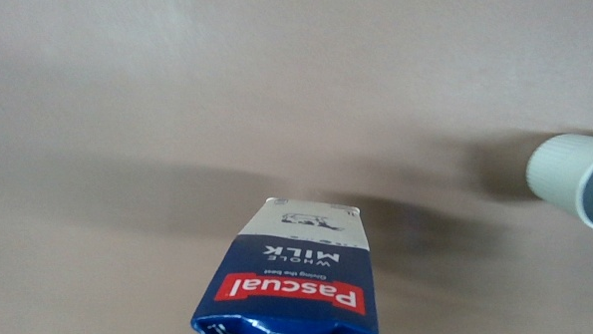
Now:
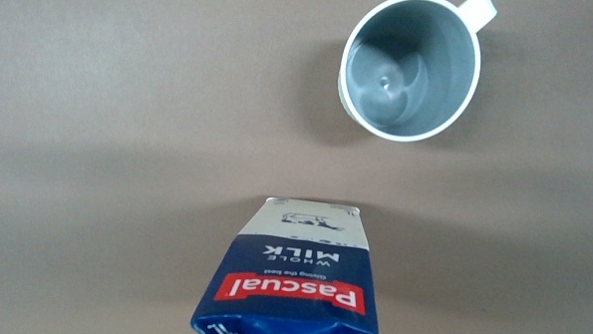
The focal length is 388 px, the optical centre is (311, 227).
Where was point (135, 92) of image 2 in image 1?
[377, 143]
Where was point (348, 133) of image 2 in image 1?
[522, 197]
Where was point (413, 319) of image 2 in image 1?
[525, 331]
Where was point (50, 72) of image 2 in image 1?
[316, 118]
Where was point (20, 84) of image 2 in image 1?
[290, 123]
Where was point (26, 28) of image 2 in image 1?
[309, 85]
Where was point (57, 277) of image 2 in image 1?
hidden
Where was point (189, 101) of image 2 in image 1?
[416, 157]
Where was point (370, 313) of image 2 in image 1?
on the gripper
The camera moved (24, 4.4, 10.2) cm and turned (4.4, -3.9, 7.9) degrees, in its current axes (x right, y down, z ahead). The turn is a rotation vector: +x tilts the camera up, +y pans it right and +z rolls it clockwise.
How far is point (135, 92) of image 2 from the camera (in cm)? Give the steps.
Match in image 1: (377, 143)
Lens distortion: small
With the camera's turn undone = (377, 143) rotated by (-4.4, 3.9, -7.9) degrees = (393, 163)
Shift in x = 393 - 135 = 258 px
Pixels from centre = 393 - 311 = 82 px
Depth = (focal length * move right - pixels from centre * move ahead) / shift = (388 * 24 - 82 * 10.2) / 258 = (9312 - 836.4) / 258 = 8475.6 / 258 = 32.9 cm
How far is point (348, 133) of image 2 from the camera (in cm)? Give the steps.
Match in image 1: (522, 197)
Lens distortion: small
With the camera's turn undone = (522, 197) rotated by (-4.4, 3.9, -7.9) degrees = (552, 195)
Shift in x = 552 - 348 = 204 px
Pixels from centre = 552 - 311 = 241 px
Depth = (focal length * move right - pixels from centre * move ahead) / shift = (388 * 24 - 241 * 10.2) / 204 = (9312 - 2458.2) / 204 = 6853.8 / 204 = 33.6 cm
